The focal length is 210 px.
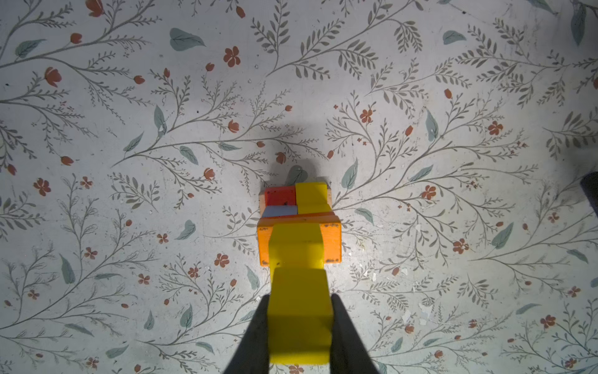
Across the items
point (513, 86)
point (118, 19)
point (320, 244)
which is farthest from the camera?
point (513, 86)

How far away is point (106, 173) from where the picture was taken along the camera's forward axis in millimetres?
219

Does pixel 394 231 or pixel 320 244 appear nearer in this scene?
pixel 320 244

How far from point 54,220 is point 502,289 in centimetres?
52.3

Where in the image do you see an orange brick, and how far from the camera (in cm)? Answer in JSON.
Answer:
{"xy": [332, 241], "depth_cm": 14.5}

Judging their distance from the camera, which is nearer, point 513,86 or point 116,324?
point 513,86

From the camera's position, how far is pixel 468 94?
0.21 meters

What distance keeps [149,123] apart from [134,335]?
0.24 meters

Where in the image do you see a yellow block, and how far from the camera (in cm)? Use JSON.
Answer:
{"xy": [296, 246], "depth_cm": 11.5}

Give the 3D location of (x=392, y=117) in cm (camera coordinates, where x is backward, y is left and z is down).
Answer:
(-21.7, -9.6, -6.7)

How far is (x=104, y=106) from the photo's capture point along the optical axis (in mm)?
207

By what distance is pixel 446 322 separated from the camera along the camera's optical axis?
0.27 meters

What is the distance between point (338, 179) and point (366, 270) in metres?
0.11

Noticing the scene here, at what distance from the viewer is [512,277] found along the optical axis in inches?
10.08

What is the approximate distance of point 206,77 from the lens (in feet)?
0.67

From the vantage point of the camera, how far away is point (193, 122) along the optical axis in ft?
0.70

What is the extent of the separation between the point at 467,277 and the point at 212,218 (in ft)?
1.01

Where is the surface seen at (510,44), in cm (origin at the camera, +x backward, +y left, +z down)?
(-20.7, -20.8, -13.1)

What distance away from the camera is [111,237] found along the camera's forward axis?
0.763 feet
